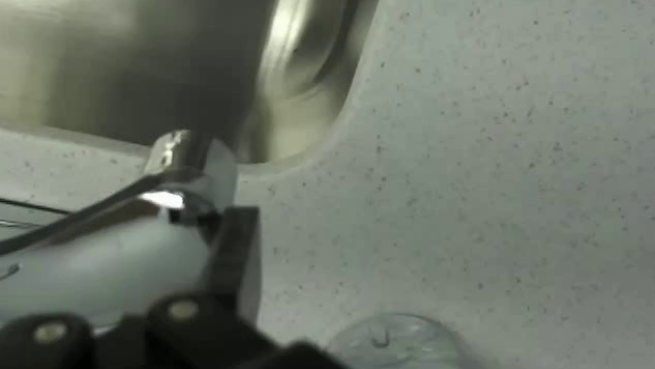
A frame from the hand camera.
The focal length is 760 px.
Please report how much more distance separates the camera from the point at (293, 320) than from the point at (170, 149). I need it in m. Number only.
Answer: 0.205
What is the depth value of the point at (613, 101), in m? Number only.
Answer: 0.322
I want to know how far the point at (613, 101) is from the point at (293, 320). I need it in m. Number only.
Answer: 0.180
